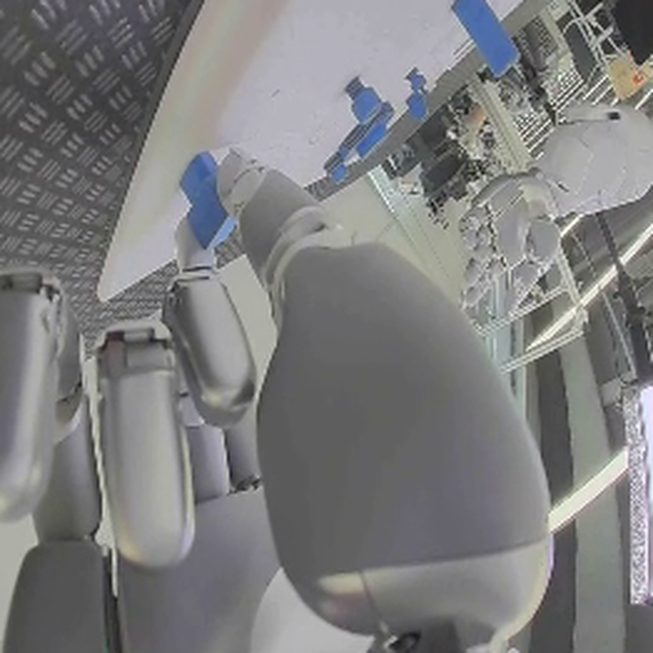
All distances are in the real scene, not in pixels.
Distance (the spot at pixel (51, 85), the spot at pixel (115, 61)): 17 millimeters
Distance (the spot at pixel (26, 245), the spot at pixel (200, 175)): 67 millimeters
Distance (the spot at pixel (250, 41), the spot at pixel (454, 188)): 2191 millimeters
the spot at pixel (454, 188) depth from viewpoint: 2000 millimeters
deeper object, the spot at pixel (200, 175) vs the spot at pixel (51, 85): the spot at pixel (200, 175)
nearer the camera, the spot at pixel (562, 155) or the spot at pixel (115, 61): the spot at pixel (115, 61)
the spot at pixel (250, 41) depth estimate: 79 millimeters
